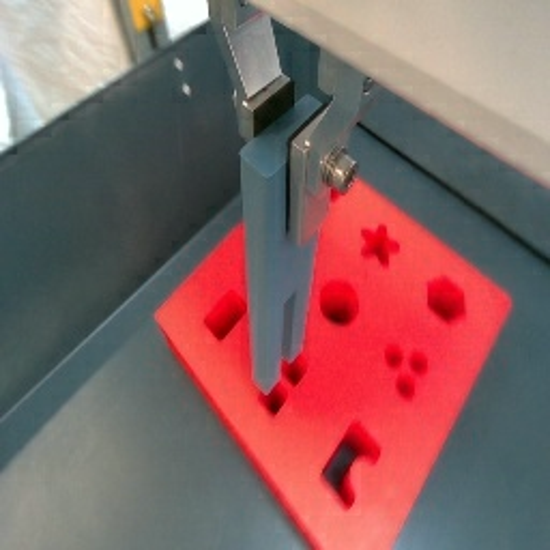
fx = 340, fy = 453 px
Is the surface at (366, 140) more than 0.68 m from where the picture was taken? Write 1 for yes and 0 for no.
0

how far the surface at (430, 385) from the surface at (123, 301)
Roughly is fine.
0.31 m

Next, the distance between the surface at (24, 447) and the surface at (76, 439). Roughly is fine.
0.05 m

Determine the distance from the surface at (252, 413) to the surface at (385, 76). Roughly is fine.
0.22 m

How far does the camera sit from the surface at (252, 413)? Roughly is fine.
0.26 m

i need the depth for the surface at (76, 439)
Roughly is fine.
0.30 m

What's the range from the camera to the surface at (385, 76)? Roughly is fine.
0.07 m

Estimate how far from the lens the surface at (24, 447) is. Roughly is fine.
0.30 m

